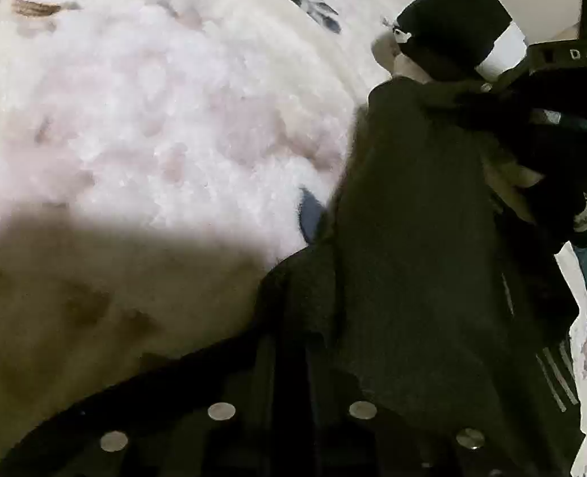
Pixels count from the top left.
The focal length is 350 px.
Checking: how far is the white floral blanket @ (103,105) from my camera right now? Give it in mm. 104 mm
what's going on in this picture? a close-up of dark fabric bunched up on a pale, soft-looking patterned cover, with black gripper parts at the edges.
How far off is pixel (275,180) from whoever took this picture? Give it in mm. 142 mm
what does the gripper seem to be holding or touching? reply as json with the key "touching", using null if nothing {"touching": "dark cloth"}
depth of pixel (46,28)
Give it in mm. 96 mm
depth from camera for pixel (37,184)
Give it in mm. 84 mm
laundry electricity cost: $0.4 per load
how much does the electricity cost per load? $0.4 per load
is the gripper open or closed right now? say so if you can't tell can't tell clearly
